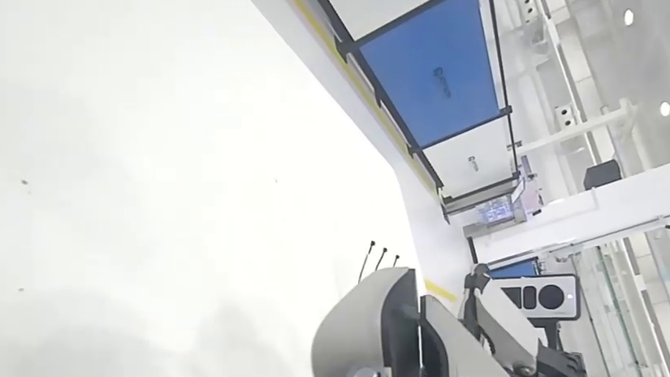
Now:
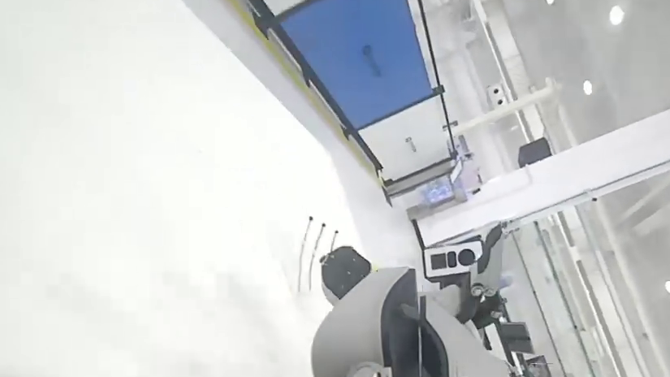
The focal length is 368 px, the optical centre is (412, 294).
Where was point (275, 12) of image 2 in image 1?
[355, 37]
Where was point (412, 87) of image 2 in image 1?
[480, 107]
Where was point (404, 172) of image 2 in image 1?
[464, 190]
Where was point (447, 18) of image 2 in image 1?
[518, 41]
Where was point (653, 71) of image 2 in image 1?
out of view
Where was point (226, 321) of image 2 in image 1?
[281, 354]
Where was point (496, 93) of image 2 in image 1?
[564, 114]
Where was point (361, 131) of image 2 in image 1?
[426, 149]
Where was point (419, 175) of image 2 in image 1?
[479, 194]
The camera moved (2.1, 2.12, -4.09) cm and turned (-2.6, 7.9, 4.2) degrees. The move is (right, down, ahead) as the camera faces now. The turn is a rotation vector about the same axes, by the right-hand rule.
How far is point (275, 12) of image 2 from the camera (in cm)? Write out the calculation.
In image 1: (355, 37)
Lens distortion: small
Corrected for the turn = (355, 37) rotated by (2.6, -7.9, -4.2) degrees = (278, 9)
Parallax in x = 278 − 275 = 3 px, too small to triangulate
Depth by eye ≈ 207.0 cm
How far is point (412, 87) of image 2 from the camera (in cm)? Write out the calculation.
In image 1: (480, 107)
Lens distortion: small
Corrected for the turn = (480, 107) rotated by (2.6, -7.9, -4.2) degrees = (415, 85)
Parallax in x = 415 − 412 = 3 px, too small to triangulate
Depth by eye ≈ 294.8 cm
